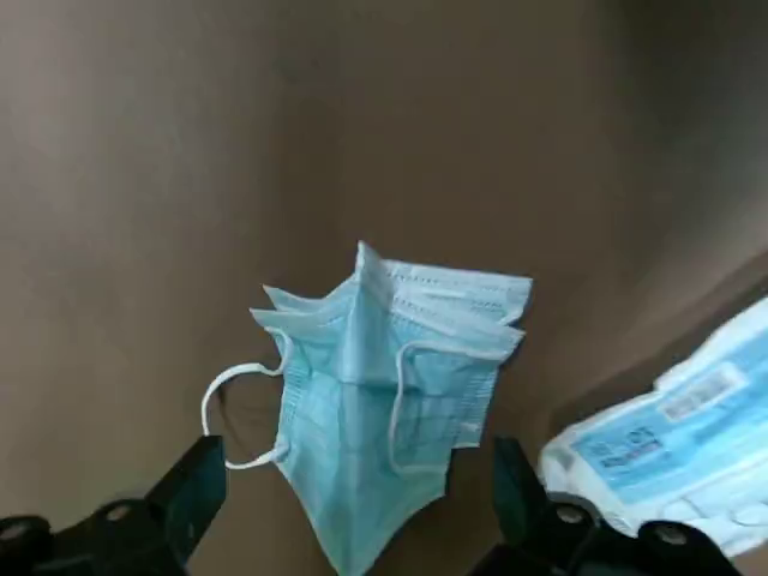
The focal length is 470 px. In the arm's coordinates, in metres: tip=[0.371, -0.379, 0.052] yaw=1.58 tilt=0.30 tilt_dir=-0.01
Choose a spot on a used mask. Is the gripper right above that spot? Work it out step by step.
Used mask: at (381, 381)
Where the gripper would land: (367, 380)
Error right in the image ≈ 0.006 m
Error up in the image ≈ -0.002 m
Image right, in the arm's axes = (cos(yaw), sin(yaw)) = (cos(1.58), sin(1.58)) = (-0.009, 1.000)
Image up, in the arm's axes = (-sin(yaw), cos(yaw)) = (-1.000, -0.009)
Move = error right * image right + error up * image up = 0.006 * (-0.009, 1.000) + (-0.002) * (-1.000, -0.009) = (0.002, 0.006) m
Target = tip + move = (0.371, -0.379) + (0.002, 0.006) = (0.373, -0.373) m
Distance to move = sqrt(0.002^2 + 0.006^2) = 0.006 m
Lined up (within 0.02 m)? 0.006 < 0.02, so yes
